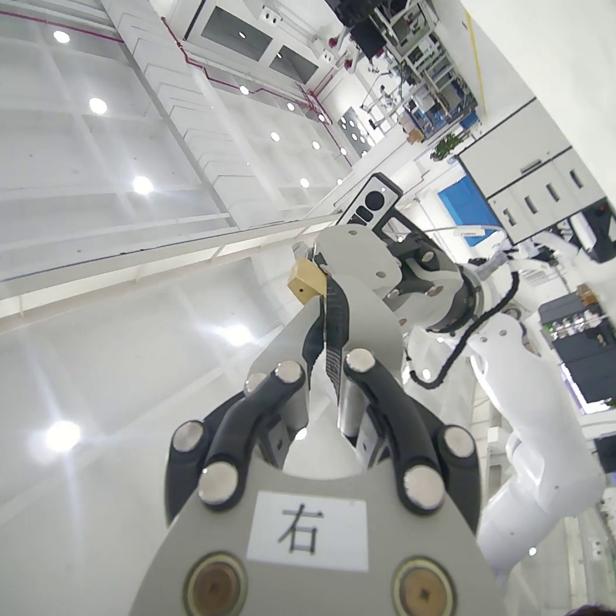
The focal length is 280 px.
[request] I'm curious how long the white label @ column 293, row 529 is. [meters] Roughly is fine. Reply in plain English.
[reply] The true length of the white label @ column 293, row 529, not its pixel size, is 0.02 meters.
